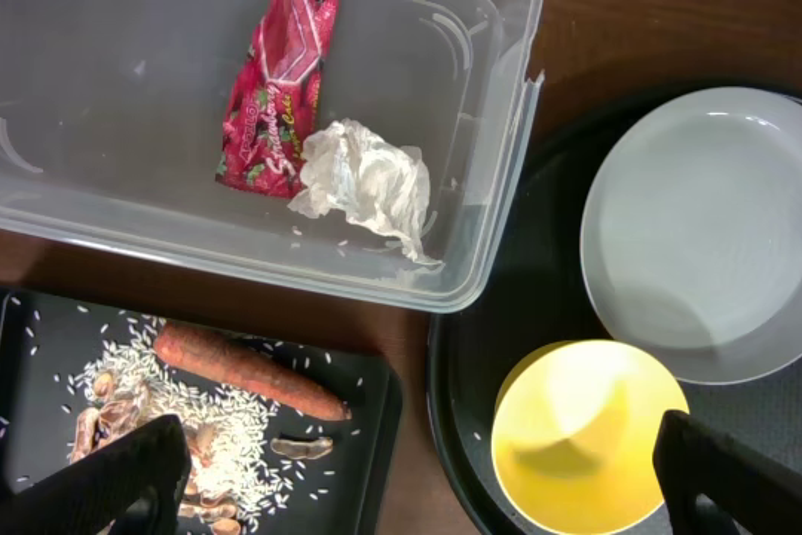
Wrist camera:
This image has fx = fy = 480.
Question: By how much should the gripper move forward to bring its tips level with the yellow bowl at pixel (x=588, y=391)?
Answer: The yellow bowl at pixel (x=588, y=391): 0.184 meters.

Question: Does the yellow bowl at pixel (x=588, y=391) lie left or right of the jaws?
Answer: I'm going with right.

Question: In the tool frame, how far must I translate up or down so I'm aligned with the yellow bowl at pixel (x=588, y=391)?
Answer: Move the gripper 0.145 meters down.

